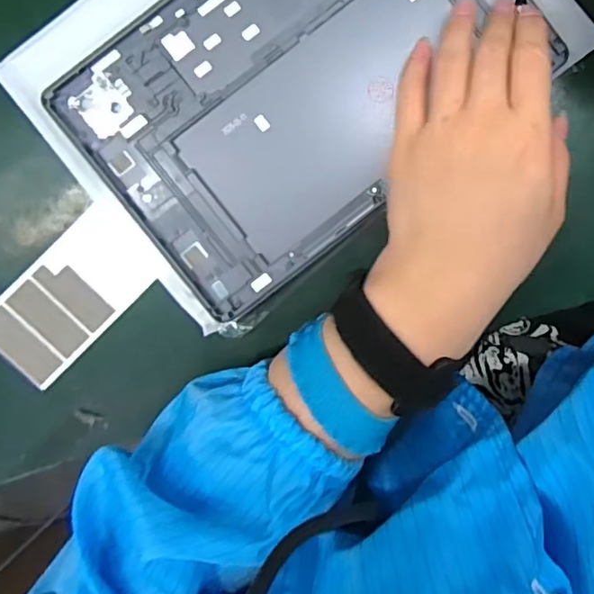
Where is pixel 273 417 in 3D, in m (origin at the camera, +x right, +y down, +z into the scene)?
(-0.006, 0.048, 0.264)

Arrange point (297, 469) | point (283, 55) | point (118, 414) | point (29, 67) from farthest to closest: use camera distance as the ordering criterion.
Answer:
point (118, 414), point (29, 67), point (283, 55), point (297, 469)

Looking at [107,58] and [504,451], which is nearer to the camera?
[504,451]

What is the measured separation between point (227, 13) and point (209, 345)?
193 millimetres

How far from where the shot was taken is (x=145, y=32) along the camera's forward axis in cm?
31.3

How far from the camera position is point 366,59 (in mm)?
292

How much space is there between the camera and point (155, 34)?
31.2 cm

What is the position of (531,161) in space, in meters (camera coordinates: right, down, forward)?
(0.103, -0.059, 0.220)

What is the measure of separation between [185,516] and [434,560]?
0.107 metres

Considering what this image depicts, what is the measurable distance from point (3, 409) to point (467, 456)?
0.295 meters

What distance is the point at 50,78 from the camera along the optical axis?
1.084 ft

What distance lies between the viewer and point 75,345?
15.00 inches

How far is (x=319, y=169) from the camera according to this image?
317mm

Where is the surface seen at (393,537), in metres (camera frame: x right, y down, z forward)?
(0.039, 0.085, 0.223)

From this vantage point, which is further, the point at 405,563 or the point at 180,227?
the point at 180,227

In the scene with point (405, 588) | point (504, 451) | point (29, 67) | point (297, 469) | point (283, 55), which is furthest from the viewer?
point (29, 67)

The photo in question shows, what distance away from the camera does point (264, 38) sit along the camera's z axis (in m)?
0.301

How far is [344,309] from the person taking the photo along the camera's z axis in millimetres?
253

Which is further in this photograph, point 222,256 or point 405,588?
point 222,256

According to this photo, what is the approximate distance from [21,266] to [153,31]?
0.161 m

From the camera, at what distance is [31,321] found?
1.246ft

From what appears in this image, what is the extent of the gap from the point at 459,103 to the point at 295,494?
0.184 meters

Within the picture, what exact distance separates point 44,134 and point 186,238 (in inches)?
3.88
